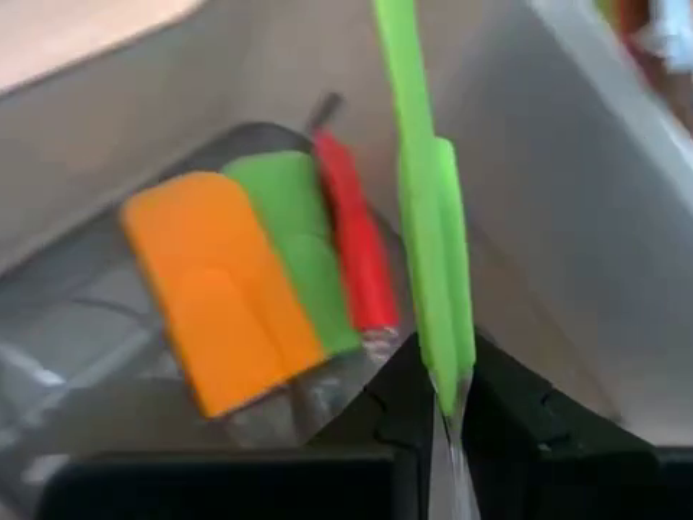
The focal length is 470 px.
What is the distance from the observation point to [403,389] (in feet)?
0.244

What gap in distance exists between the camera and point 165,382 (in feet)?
0.393

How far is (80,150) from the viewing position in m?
0.126

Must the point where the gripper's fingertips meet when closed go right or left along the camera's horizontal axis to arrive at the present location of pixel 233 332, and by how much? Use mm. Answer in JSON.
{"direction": "left", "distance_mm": 47}

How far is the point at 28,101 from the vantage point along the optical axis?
0.122m

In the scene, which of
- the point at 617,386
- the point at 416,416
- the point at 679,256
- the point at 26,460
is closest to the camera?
the point at 416,416

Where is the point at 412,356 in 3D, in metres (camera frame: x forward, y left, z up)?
(0.088, -0.013, -0.018)

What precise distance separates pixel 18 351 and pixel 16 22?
0.273 ft

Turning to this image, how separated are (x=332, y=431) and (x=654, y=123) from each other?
110 millimetres

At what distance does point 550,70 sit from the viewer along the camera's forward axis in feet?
0.405

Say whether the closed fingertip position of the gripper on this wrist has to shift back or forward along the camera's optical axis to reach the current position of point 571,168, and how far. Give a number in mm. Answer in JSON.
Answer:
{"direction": "forward", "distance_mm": 29}

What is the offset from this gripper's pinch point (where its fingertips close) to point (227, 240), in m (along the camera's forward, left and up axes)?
(0.007, 0.049, 0.025)

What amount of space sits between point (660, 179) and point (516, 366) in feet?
0.256

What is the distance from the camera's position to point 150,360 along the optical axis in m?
0.120

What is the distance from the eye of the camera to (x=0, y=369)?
0.355 ft

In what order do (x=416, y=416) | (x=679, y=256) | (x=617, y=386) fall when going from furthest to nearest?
(x=617, y=386) > (x=679, y=256) > (x=416, y=416)

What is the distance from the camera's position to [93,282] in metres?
0.121

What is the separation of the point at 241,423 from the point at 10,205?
2.96 inches

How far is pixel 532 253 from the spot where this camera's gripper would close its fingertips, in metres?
0.082

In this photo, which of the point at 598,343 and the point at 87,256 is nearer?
the point at 87,256

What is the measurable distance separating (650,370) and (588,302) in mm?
34

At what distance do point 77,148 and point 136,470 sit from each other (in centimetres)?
11.1

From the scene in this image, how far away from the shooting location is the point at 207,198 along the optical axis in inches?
4.62

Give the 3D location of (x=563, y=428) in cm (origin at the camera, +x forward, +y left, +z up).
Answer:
(5.9, -2.9, -2.2)

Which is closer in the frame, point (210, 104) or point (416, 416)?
point (416, 416)

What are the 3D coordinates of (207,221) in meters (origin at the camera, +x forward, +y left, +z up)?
(0.116, 0.033, 0.009)

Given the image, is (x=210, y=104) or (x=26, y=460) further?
(x=210, y=104)
